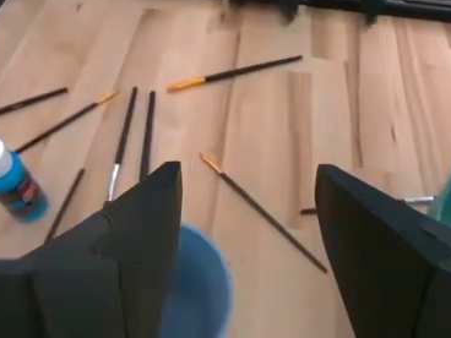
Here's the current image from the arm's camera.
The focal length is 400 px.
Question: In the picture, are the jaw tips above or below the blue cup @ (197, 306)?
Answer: Above.

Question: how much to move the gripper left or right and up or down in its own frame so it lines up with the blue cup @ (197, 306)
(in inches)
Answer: 1.1 inches left and 7.8 inches down.

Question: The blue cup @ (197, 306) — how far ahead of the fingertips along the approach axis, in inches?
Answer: 5.9 inches.

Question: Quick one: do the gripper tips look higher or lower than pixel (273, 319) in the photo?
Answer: Higher.

